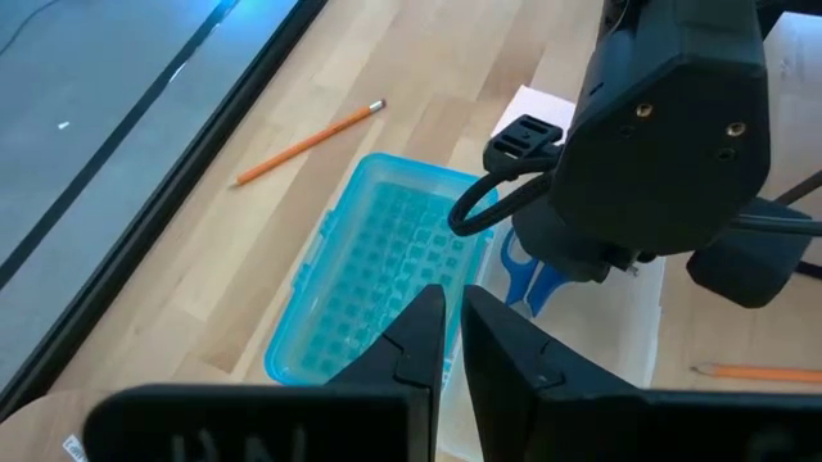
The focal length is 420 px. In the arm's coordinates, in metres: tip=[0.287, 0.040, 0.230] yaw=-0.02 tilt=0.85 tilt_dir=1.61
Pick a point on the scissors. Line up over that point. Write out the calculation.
Scissors: pixel (527, 300)
Where the gripper would land: (453, 408)
Offset right in the picture ≈ 0.061 m
Offset up in the picture ≈ 0.072 m
Picture right, in the arm's axes = (cos(yaw), sin(yaw)) = (cos(-0.02), sin(-0.02)) = (1.000, -0.020)
Picture up, in the arm's axes = (-sin(yaw), cos(yaw)) = (0.020, 1.000)
Move = offset right * picture right + offset up * picture up = 0.061 * (1.000, -0.020) + 0.072 * (0.020, 1.000) = (0.062, 0.071) m
Goal = tip + move = (0.287, 0.040) + (0.062, 0.071) = (0.349, 0.111) m
Distance to move = sqrt(0.062^2 + 0.071^2) = 0.094 m
Lined up already (within 0.02 m)? 0.094 >= 0.02, so no
